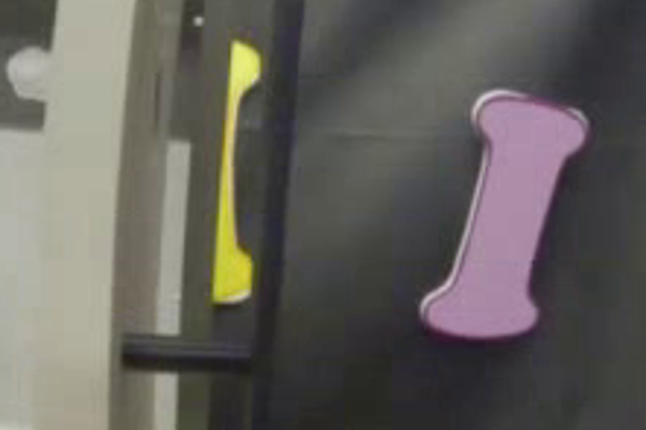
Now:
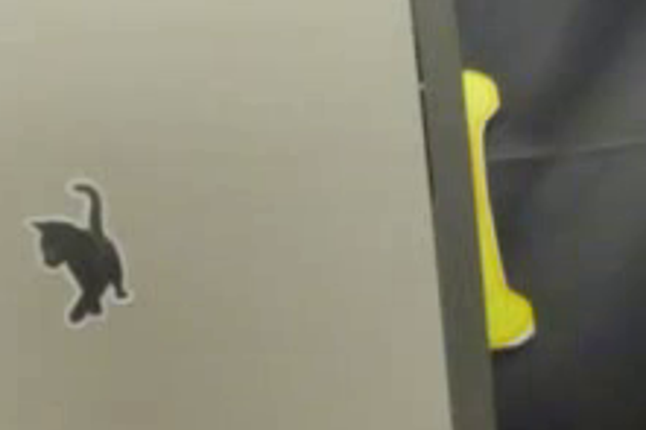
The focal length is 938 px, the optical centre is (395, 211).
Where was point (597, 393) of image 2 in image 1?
[301, 361]
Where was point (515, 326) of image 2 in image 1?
[237, 284]
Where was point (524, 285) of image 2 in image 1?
[251, 248]
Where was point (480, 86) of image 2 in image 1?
[245, 58]
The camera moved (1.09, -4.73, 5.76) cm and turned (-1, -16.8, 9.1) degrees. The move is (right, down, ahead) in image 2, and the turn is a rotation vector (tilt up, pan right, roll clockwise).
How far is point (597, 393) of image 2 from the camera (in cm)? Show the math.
In image 1: (301, 361)
Lens distortion: too large to triangulate
Estimated depth: about 85.2 cm
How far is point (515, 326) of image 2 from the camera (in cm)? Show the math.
In image 1: (237, 284)
Lens distortion: too large to triangulate
Estimated depth: about 85.3 cm
